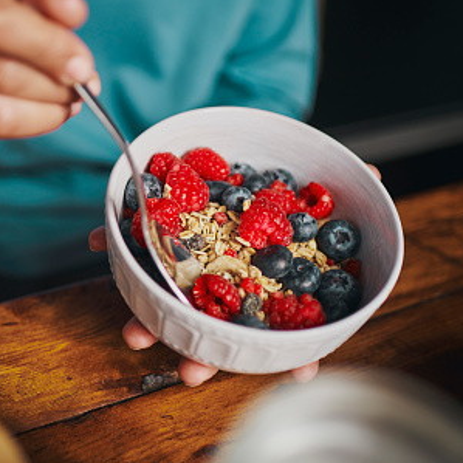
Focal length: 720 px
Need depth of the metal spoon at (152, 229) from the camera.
294 millimeters.
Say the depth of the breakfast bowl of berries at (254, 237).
314 millimeters.
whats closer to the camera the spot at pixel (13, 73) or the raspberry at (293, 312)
The spot at pixel (13, 73).
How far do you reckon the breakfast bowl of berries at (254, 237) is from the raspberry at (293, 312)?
39 millimeters.
